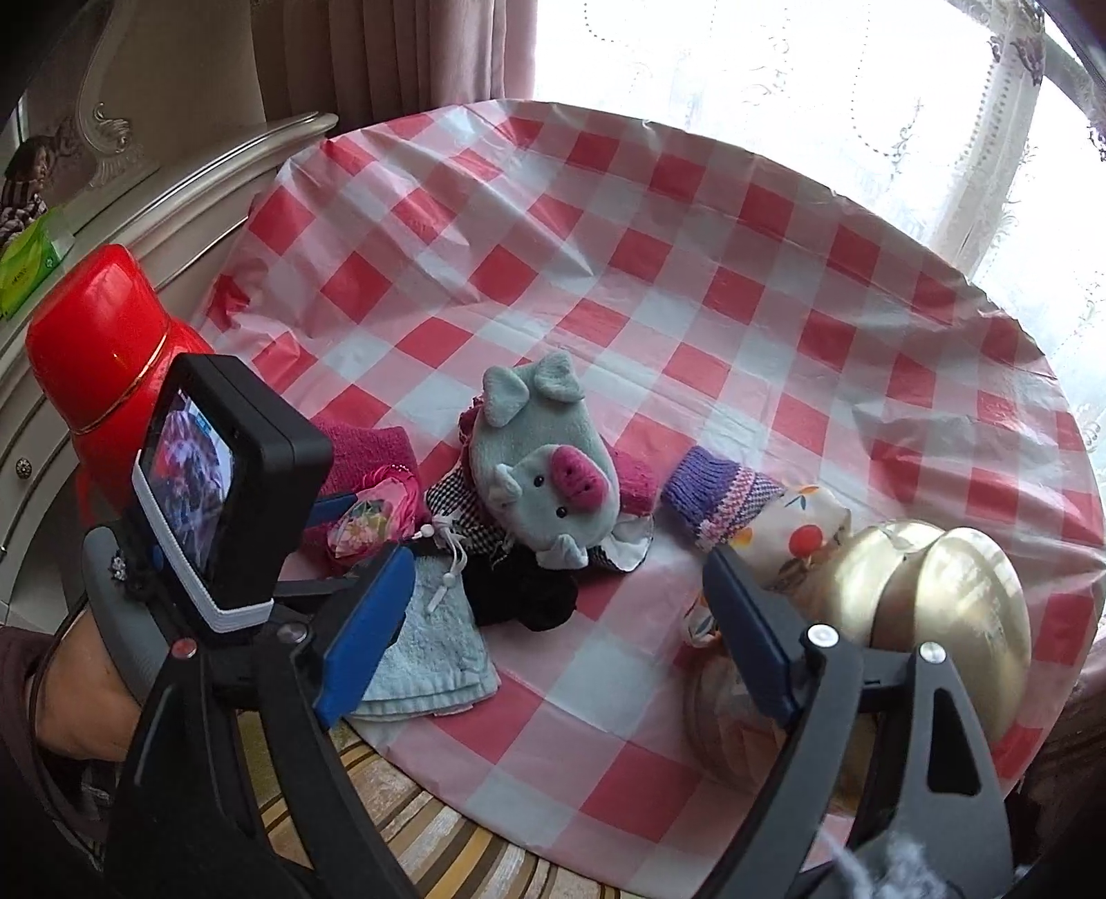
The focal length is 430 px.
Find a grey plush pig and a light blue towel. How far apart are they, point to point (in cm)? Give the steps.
Grey plush pig: pixel (543, 469), depth ≈ 22.2 cm
Light blue towel: pixel (439, 669), depth ≈ 20.5 cm
Offset in the image plane ≈ 12.7 cm
Depth offset = 22.2 - 20.5 = 1.7 cm
Straight-line distance = √(offset in the image plane² + depth offset²) = √(12.7² + 1.7²) = 12.8 cm
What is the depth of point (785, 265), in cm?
38.8
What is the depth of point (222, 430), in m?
0.096
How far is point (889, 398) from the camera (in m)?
0.336
